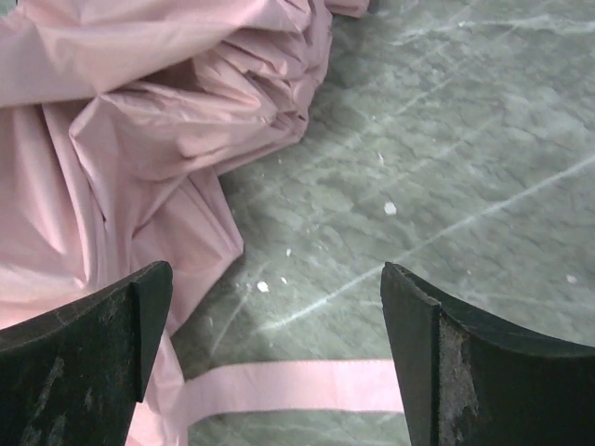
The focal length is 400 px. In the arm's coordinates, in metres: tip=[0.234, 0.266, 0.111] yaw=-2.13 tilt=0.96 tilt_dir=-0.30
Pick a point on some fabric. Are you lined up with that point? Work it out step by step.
Fabric: pixel (79, 107)
Going straight down, the gripper lands at: (341, 259)
Offset right in the image: about -0.120 m
Offset up in the image: about 0.082 m
Image right, in the arm's axes = (cos(yaw), sin(yaw)) = (cos(-2.13), sin(-2.13)) = (-0.531, -0.848)
Image up, in the arm's axes = (-sin(yaw), cos(yaw)) = (0.848, -0.531)
Move = offset right * image right + offset up * image up = -0.120 * (-0.531, -0.848) + 0.082 * (0.848, -0.531) = (0.133, 0.058) m
New position = tip + move = (0.234, 0.266) + (0.133, 0.058) = (0.367, 0.324) m
Length of the move = sqrt(0.133^2 + 0.058^2) = 0.145 m
Lined up (within 0.02 m)? 0.145 >= 0.02, so no
